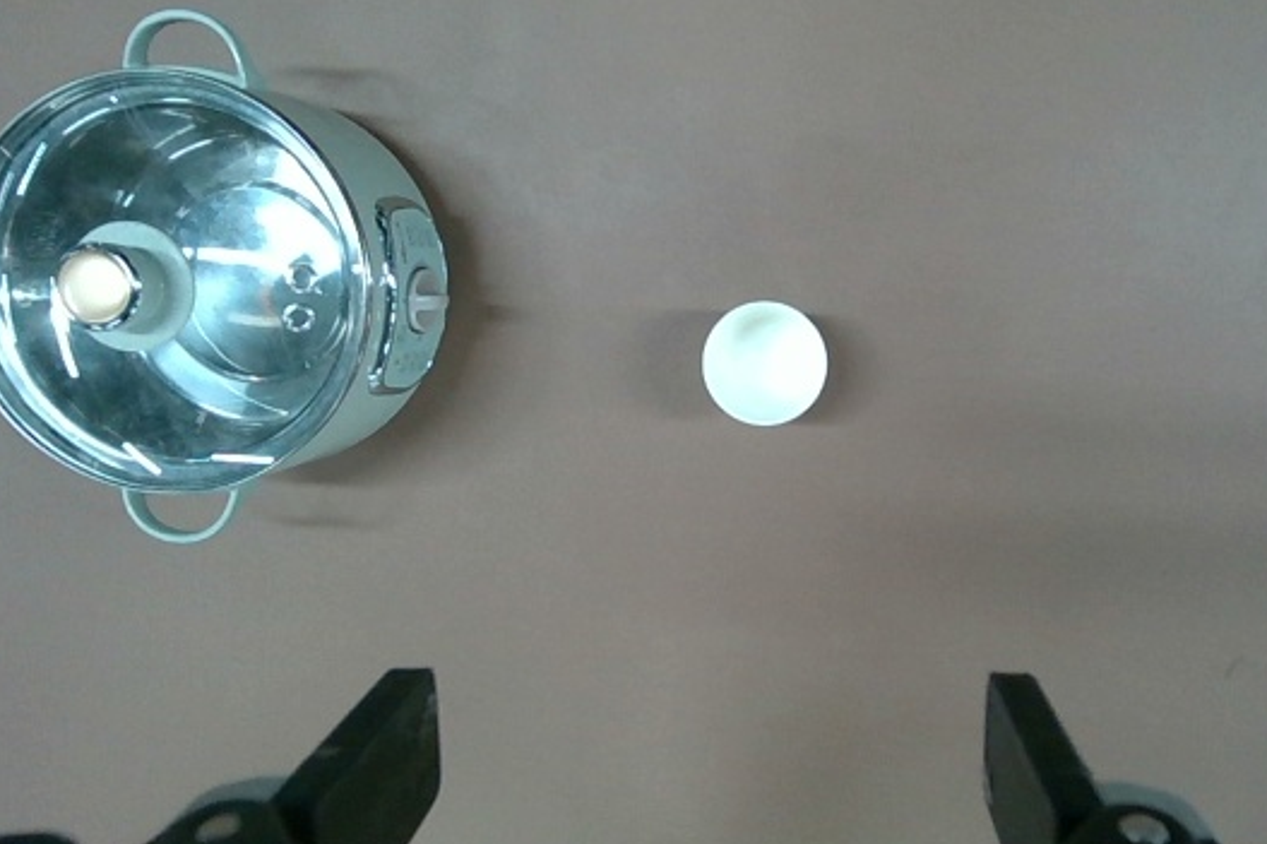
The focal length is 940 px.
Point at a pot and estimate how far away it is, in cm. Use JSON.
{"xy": [219, 270], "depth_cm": 61.6}
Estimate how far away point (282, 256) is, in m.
0.618
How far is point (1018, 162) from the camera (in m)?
0.647
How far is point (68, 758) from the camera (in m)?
0.700
